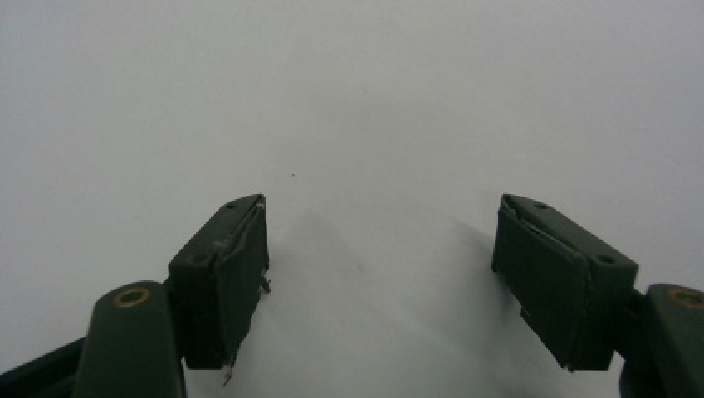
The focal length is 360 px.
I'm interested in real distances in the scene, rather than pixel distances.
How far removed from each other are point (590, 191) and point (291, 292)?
0.333 feet

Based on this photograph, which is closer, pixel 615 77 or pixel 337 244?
pixel 337 244

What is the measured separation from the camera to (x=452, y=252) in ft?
0.352

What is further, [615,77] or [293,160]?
[615,77]

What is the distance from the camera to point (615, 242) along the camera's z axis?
0.357 ft

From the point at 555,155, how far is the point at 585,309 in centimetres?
7.8

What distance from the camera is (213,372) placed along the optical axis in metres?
0.092

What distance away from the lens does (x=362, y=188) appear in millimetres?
119

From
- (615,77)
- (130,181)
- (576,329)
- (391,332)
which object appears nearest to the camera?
(576,329)

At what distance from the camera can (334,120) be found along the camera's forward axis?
0.133 meters

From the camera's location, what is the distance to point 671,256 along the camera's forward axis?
0.352 feet

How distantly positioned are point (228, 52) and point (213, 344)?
128 mm

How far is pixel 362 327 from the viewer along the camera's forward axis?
0.319 feet

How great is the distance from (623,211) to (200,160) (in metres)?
0.141

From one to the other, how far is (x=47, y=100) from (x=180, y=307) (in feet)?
0.430

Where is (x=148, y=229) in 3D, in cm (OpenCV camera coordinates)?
(-6.3, 0.9, 11.2)

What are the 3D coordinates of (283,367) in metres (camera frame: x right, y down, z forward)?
(-0.017, 0.043, 0.093)

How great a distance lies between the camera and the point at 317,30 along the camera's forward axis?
15.9 cm

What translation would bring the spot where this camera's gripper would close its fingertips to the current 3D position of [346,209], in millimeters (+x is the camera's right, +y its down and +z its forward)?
(-10, -5, 3)

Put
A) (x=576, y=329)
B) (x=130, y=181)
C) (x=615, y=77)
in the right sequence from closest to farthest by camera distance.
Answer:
(x=576, y=329), (x=130, y=181), (x=615, y=77)

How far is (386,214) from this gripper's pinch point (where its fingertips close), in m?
0.004

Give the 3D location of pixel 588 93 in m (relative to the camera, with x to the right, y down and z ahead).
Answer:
(0.094, -0.042, 0.141)

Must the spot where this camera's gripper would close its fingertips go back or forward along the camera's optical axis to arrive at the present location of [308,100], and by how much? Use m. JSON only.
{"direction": "forward", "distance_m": 0.025}

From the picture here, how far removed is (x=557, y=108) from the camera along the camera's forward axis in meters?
0.136

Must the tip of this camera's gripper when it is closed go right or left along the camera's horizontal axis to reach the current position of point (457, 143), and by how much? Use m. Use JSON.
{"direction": "right", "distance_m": 0.029}

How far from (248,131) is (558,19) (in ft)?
0.484

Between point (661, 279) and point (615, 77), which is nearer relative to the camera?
point (661, 279)
